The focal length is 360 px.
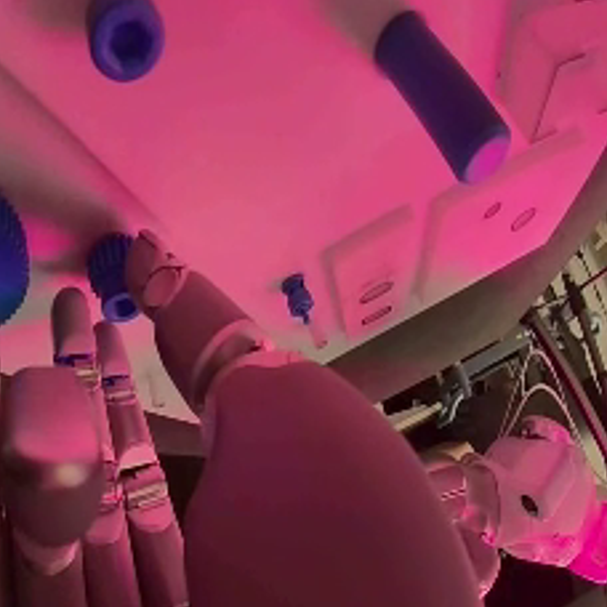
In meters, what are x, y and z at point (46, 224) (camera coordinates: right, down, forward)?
(-0.082, -0.025, 0.099)

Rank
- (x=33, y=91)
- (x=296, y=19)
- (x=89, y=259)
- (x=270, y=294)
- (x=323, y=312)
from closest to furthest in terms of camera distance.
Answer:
(x=33, y=91) → (x=296, y=19) → (x=89, y=259) → (x=270, y=294) → (x=323, y=312)

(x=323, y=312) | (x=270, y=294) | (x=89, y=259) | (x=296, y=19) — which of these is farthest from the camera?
(x=323, y=312)

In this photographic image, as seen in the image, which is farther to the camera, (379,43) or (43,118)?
(379,43)

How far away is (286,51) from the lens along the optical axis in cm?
9.8

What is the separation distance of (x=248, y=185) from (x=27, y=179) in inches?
3.00

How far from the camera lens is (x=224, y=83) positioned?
9.8 centimetres

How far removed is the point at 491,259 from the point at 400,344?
5.64 inches

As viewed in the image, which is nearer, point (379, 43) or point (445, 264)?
point (379, 43)

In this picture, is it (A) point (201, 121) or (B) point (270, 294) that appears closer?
(A) point (201, 121)

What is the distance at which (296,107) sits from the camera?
0.381 ft

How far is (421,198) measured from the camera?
0.622 ft

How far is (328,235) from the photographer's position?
18.4 centimetres

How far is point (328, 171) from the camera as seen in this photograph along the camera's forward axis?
0.485 ft

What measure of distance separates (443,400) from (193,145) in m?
1.64

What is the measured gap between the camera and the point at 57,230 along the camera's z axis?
0.10 m

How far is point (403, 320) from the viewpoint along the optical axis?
0.34 meters

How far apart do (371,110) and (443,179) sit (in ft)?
0.24

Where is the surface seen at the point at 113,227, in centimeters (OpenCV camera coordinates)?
(-6.5, -2.4, 11.6)

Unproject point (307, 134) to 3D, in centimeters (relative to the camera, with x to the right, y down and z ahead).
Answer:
(0.3, -4.8, 12.8)

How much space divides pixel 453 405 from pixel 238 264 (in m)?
1.48

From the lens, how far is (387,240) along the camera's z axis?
0.20 meters

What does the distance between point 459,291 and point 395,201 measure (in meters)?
0.19
